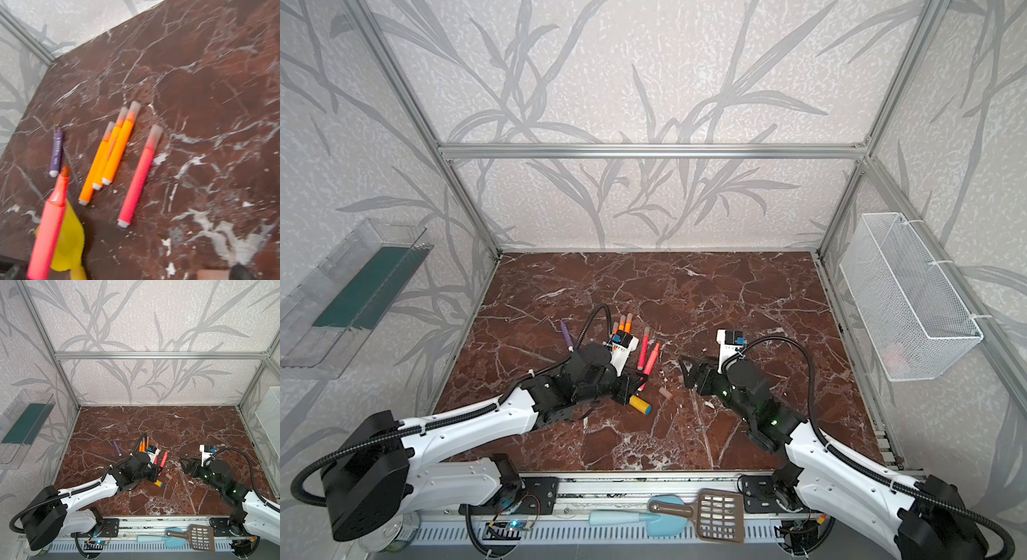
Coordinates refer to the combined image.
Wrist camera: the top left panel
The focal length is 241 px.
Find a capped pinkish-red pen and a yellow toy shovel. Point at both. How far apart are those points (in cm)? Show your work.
Capped pinkish-red pen: at (139, 174), depth ≈ 30.8 cm
Yellow toy shovel: at (76, 278), depth ≈ 28.4 cm
Offset in the image plane ≈ 13.4 cm
Depth offset = 30.8 - 28.4 = 2.4 cm
Distance = √(offset in the image plane² + depth offset²) = √(13.4² + 2.4²) = 13.6 cm
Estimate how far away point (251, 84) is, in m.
0.285
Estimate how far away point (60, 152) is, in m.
0.473
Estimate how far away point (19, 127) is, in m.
0.706
